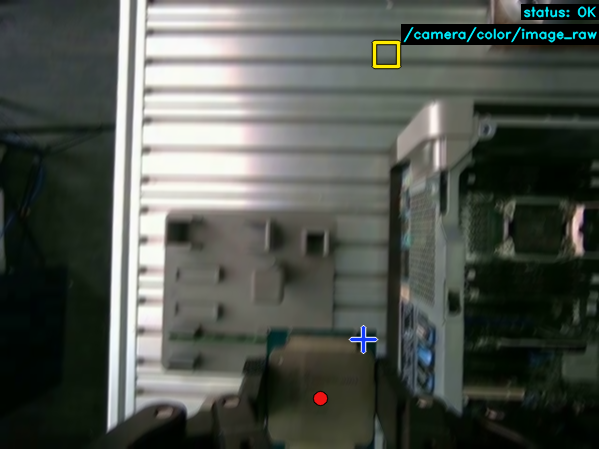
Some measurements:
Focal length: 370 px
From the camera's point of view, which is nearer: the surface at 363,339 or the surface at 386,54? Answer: The surface at 363,339.
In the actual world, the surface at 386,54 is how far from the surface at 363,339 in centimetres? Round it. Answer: 43 centimetres.
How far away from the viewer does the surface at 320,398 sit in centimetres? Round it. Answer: 15 centimetres.
